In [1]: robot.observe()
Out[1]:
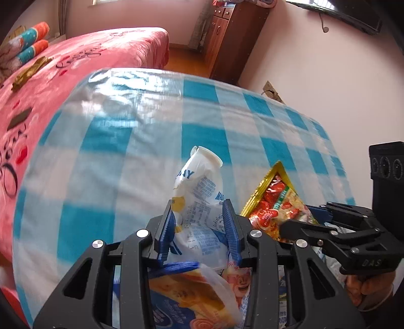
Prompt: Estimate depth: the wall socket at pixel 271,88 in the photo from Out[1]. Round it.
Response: about 0.92 m

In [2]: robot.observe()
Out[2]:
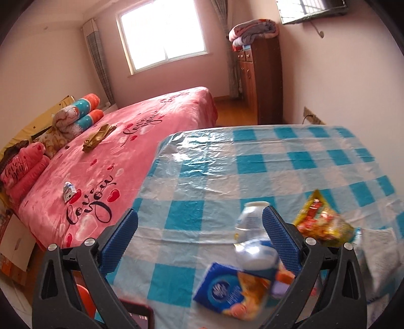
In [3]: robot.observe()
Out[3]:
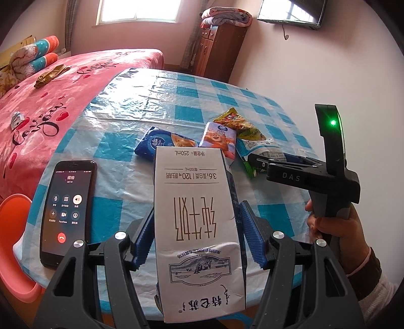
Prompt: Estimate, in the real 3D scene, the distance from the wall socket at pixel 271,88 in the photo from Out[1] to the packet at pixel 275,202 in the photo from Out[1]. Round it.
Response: about 1.07 m

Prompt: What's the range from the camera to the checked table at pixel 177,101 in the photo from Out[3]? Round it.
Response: about 0.32 m

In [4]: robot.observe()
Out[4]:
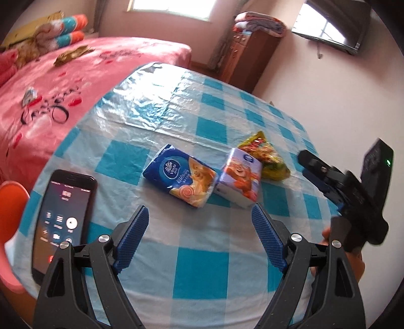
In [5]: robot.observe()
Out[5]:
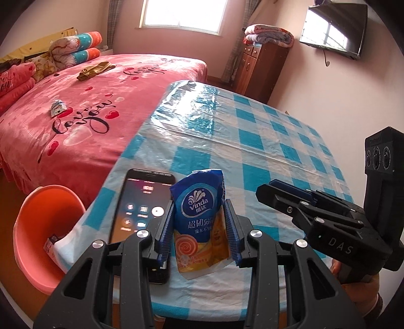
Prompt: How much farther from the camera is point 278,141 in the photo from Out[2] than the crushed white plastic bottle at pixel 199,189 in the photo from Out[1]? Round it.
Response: 0.23 m

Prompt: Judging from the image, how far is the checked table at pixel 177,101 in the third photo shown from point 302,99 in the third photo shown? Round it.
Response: about 0.74 m

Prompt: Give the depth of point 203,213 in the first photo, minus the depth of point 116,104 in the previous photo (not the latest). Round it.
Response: -0.13 m

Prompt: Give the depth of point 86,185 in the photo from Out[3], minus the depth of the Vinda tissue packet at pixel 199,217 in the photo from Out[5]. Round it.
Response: 0.03 m

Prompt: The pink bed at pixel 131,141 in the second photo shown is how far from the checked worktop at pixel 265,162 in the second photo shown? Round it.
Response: about 0.68 m

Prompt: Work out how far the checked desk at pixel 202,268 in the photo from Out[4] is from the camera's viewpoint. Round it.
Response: about 0.13 m

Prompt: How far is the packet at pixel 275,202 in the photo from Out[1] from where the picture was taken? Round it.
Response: about 0.13 m

